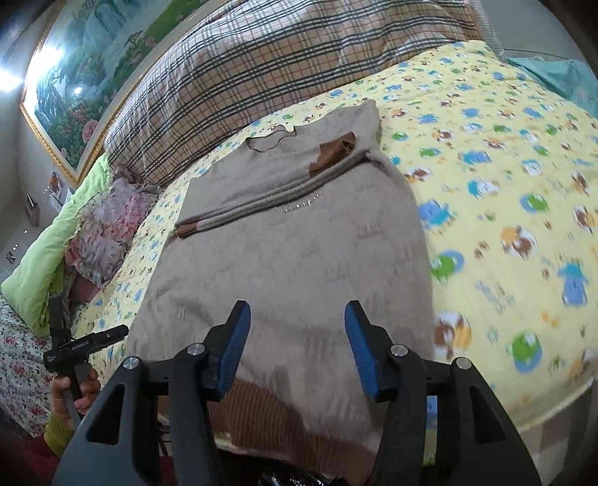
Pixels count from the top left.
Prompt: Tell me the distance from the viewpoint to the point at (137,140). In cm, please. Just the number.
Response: 60.5

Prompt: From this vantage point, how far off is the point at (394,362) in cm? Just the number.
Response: 7.0

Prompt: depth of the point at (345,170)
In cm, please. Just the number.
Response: 29.0

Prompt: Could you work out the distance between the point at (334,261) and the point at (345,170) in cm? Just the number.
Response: 14.9

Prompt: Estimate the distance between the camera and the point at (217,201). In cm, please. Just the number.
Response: 40.8

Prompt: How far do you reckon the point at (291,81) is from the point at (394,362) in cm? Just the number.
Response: 64.8

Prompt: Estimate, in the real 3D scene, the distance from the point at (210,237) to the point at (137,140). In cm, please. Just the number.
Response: 59.4

